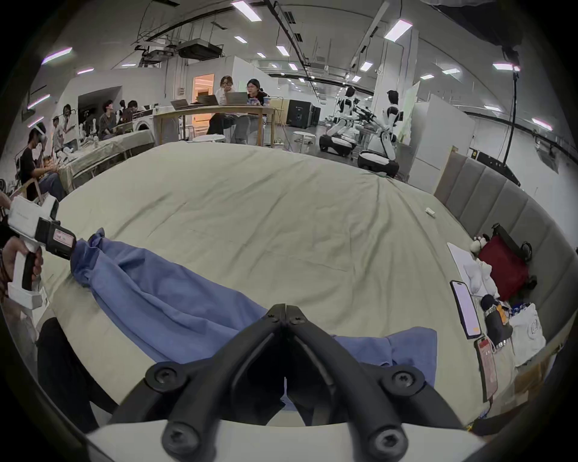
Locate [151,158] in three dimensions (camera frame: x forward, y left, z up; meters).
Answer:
(0.702, 0.772, 0.412)

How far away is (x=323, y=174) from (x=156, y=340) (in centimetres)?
73.8

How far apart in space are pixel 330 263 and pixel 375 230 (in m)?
0.20

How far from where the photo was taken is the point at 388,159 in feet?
7.79

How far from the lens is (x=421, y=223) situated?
0.50 meters

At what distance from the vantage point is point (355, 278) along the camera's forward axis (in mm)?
288

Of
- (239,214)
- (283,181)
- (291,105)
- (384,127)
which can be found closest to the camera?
(239,214)

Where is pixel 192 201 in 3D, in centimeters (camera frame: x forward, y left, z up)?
(40.8, 25.7, 8.1)

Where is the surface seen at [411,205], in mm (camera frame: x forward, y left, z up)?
(607, -519, 108)

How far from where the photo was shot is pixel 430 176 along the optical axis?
224.7 cm

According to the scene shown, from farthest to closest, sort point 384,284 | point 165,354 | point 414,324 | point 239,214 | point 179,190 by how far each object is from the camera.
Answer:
point 179,190 → point 239,214 → point 384,284 → point 414,324 → point 165,354

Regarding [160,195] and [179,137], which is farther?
[179,137]

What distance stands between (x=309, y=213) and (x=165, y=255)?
34.0cm

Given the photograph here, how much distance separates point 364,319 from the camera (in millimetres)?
227

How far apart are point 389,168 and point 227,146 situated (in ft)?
8.28

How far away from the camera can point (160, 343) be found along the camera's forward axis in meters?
0.14

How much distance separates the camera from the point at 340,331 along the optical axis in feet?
0.69

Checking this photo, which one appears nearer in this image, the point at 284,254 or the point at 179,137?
the point at 284,254

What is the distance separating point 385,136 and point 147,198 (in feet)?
10.14

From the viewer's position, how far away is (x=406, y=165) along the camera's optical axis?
8.410 feet

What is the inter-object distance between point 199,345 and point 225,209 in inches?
12.13

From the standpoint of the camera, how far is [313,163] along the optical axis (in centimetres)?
80.1

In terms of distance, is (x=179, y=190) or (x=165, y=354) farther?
(x=179, y=190)
